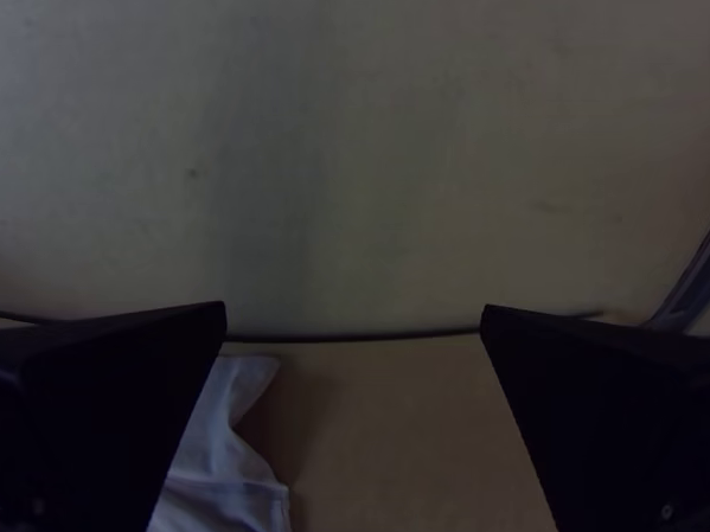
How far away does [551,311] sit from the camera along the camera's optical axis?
38.9cm

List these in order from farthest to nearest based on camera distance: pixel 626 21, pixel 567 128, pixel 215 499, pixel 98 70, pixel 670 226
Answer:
1. pixel 670 226
2. pixel 215 499
3. pixel 567 128
4. pixel 98 70
5. pixel 626 21

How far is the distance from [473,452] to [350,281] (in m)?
0.181

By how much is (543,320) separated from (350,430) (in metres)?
0.279

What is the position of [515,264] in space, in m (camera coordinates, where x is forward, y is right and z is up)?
(0.334, 0.138, -0.002)

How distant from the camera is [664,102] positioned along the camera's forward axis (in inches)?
8.41

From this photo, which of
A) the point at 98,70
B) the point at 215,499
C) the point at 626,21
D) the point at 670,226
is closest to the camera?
the point at 626,21

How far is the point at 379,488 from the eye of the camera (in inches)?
11.52

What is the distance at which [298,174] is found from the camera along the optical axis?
26.5 cm

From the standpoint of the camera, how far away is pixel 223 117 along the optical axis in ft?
0.762

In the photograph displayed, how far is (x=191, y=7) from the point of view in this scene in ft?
0.584

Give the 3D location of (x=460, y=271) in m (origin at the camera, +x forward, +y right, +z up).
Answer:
(0.339, 0.089, -0.006)

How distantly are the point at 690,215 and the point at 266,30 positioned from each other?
40.1cm

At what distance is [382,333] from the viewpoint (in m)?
0.397

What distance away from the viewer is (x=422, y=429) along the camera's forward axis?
1.063 ft

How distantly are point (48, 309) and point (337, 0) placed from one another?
477 millimetres

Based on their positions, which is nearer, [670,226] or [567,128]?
[567,128]

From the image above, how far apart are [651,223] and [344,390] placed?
1.047ft

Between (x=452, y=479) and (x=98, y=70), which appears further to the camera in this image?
(x=452, y=479)

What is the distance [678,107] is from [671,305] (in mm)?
292

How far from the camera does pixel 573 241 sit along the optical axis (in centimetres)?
31.5

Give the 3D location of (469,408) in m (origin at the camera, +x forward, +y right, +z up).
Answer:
(0.333, 0.099, -0.127)
